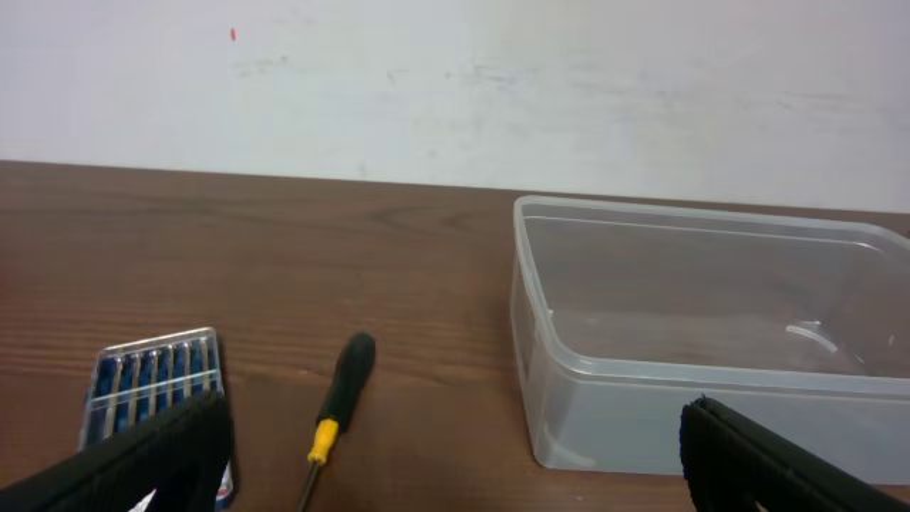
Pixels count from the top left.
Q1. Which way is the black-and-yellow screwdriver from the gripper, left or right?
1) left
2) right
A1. 1) left

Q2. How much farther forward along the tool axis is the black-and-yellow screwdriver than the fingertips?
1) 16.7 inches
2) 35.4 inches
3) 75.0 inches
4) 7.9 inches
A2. 4) 7.9 inches

